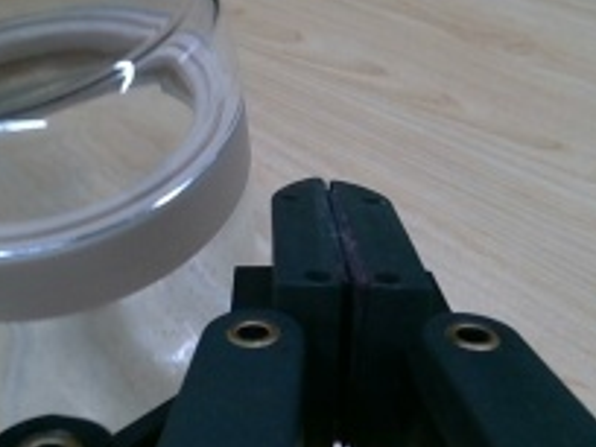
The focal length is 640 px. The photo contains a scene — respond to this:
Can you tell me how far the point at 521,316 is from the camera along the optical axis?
199mm

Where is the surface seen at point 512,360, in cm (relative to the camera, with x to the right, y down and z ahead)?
(2.2, 1.4, 6.7)

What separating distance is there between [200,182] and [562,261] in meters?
0.149

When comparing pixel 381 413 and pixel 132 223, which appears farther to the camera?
pixel 132 223

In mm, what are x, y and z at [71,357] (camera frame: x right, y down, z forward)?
(-57, 34, 157)

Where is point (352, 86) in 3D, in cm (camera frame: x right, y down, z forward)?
(2.4, -6.2, 28.5)

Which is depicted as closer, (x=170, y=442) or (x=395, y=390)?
(x=170, y=442)

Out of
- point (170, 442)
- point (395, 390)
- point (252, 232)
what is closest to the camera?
point (170, 442)

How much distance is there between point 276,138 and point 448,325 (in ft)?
0.640

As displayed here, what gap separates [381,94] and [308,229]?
0.662 ft

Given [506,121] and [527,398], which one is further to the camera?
[506,121]

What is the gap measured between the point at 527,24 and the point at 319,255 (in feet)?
0.921

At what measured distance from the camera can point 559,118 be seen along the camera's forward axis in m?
0.267

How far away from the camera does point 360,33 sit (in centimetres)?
31.6

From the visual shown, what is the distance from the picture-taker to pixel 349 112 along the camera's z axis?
0.272m

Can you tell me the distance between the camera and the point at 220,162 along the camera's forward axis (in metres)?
0.114

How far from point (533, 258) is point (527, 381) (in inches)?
6.36

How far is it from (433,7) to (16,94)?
0.811ft

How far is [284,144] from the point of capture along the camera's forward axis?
257mm

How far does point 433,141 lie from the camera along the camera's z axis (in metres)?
0.258

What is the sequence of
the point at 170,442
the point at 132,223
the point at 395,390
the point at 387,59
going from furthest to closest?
1. the point at 387,59
2. the point at 132,223
3. the point at 395,390
4. the point at 170,442

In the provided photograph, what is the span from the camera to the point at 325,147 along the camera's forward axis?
25.6cm

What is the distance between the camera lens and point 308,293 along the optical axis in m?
0.077
